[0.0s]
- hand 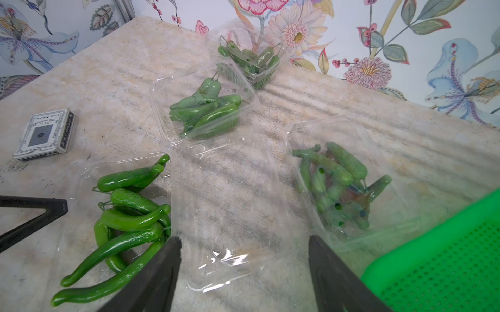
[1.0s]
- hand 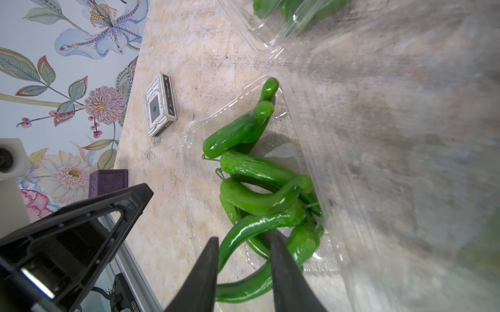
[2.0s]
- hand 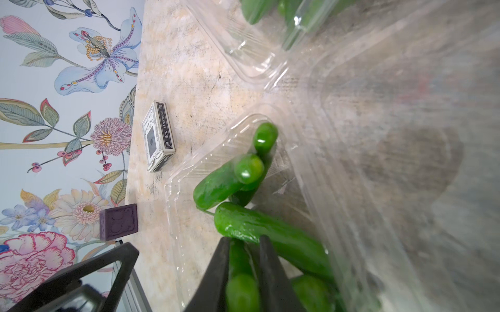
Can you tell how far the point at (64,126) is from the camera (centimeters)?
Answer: I'd estimate 38.2 cm.
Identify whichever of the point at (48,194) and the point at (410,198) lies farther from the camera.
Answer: That's the point at (48,194).
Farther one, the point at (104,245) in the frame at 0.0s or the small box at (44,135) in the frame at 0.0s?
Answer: Probably the small box at (44,135) in the frame at 0.0s.
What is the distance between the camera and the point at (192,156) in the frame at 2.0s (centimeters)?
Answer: I'd estimate 22.6 cm.
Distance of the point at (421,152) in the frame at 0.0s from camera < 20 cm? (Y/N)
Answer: N
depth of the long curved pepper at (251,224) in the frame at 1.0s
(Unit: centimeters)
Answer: It's 13.2 cm away.
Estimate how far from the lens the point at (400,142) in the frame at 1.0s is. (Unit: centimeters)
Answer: The camera is 12.6 cm from the point at (400,142) in the frame at 1.0s.
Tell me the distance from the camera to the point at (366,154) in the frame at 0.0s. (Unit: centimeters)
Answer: 33.5 cm from the camera.
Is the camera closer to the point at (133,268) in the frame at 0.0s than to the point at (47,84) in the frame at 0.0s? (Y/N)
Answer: Y
